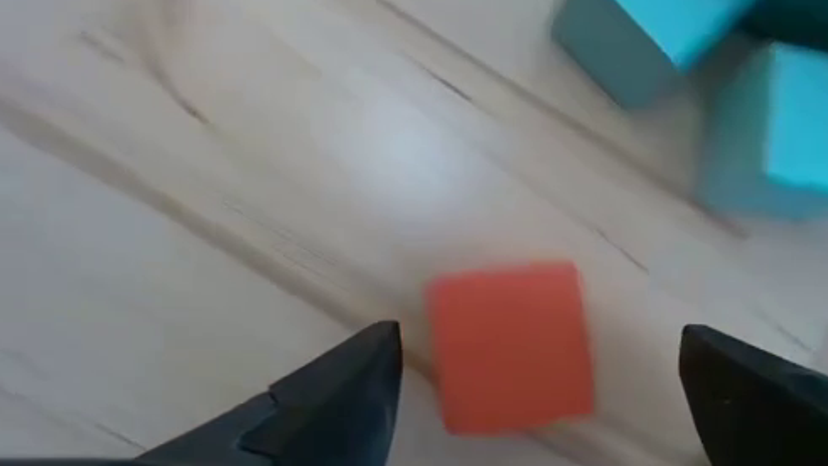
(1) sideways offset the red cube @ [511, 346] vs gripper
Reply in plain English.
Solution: The side-to-side move that centers the gripper on the red cube @ [511, 346] is 7 mm to the left.
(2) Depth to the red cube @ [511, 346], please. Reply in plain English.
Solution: The camera sees the red cube @ [511, 346] at a depth of 115 mm.
